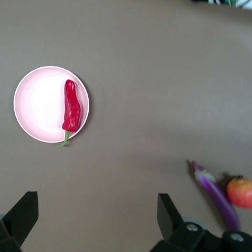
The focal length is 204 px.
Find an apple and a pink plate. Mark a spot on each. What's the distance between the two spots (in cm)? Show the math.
Apple: at (243, 192), depth ≈ 50.7 cm
Pink plate: at (41, 105), depth ≈ 55.1 cm
Difference in the image plane ≈ 56.9 cm
Depth difference = 55.1 - 50.7 = 4.4 cm
Distance = √(difference in the image plane² + depth difference²) = √(56.9² + 4.4²) = 57.1 cm
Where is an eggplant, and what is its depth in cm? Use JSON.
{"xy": [217, 191], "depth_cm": 53.3}
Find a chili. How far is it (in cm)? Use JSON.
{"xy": [71, 107], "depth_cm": 51.2}
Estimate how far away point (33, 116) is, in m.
0.55
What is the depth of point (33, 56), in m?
0.54
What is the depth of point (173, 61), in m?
0.54
